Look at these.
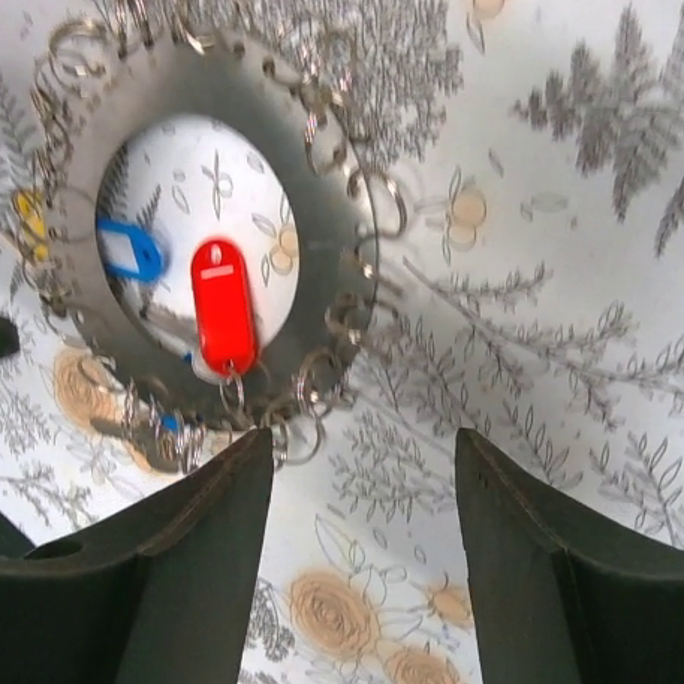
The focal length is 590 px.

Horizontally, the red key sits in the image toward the left.
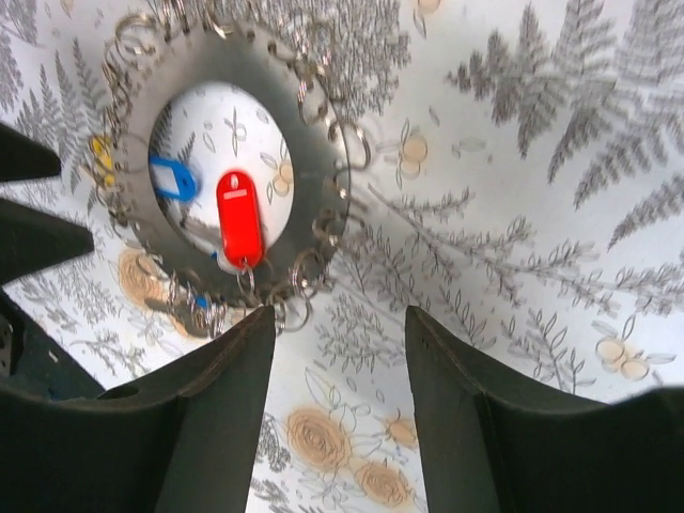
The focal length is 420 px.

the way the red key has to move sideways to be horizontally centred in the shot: right.
